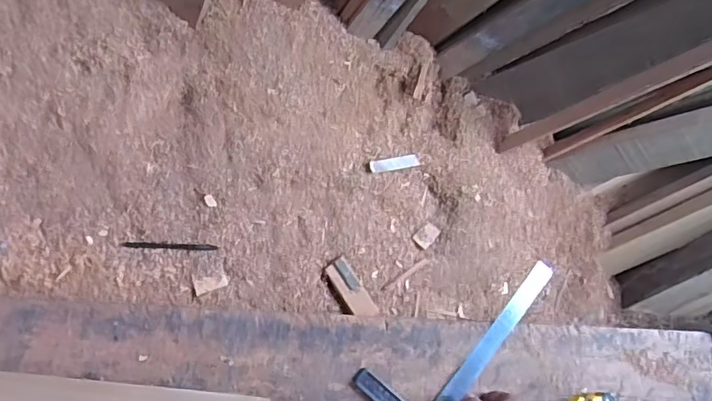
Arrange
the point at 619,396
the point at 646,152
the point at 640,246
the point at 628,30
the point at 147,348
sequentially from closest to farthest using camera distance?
1. the point at 147,348
2. the point at 619,396
3. the point at 628,30
4. the point at 646,152
5. the point at 640,246

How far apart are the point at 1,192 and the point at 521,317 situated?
76.9cm

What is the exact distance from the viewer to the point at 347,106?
94.9 cm

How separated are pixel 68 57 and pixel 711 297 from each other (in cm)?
141.3

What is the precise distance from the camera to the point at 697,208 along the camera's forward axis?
109.2 cm

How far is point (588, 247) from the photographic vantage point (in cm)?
123.4

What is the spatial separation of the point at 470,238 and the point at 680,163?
1.485 feet

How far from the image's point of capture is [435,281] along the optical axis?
100.4cm

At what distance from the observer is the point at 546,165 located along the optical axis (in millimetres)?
1111

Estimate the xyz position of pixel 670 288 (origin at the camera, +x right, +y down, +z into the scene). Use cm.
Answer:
(73.4, 20.5, 124.5)

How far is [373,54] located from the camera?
980 mm

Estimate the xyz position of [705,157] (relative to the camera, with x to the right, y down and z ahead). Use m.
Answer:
(0.676, -0.082, 1.032)

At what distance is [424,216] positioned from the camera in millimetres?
1014

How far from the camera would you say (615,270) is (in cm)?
127.7

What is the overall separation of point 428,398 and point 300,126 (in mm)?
459

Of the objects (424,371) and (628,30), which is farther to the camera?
(628,30)

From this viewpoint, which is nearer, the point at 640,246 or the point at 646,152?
the point at 646,152

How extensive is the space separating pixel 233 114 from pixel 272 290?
282mm

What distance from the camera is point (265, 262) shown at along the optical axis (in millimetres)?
847

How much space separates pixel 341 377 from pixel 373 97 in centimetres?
51.7

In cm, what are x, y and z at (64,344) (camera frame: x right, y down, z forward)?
(-35.3, 17.4, 64.7)

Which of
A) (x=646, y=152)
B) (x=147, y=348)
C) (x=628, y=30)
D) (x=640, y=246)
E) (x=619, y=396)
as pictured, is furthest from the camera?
(x=640, y=246)
